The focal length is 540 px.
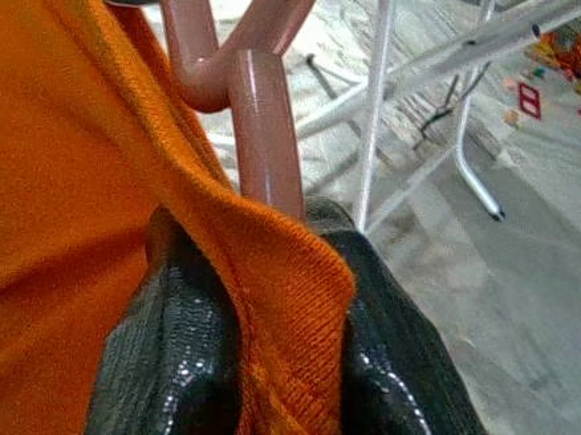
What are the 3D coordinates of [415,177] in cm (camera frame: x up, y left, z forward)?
(7.7, -23.5, 104.2)

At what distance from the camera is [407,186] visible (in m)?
1.01

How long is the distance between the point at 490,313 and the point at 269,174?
1109mm

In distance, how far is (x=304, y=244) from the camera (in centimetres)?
5.6

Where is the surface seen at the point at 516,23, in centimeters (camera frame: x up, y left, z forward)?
(22.5, -26.0, 63.8)

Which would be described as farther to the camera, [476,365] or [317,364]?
[476,365]

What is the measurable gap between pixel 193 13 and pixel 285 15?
0.02 m

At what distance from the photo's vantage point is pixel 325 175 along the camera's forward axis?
1.12 metres

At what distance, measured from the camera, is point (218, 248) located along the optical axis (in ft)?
0.20

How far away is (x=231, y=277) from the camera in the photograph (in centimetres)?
6.0

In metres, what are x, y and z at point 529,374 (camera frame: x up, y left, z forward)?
(-0.291, -0.441, 1.040)

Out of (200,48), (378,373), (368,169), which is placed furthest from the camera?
(368,169)

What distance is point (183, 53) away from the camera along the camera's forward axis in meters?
0.08

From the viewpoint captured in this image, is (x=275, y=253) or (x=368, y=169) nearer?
(x=275, y=253)

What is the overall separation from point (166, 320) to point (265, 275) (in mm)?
12

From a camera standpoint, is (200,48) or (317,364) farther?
(200,48)

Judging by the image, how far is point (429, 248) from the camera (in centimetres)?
112.1

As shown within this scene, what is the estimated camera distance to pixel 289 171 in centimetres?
6.5

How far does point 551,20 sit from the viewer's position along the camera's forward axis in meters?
0.63

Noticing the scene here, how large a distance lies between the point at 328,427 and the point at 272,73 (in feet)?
0.14

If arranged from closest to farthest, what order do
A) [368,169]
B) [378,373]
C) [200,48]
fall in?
[378,373] → [200,48] → [368,169]

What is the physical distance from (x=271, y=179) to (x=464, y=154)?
52.92 inches
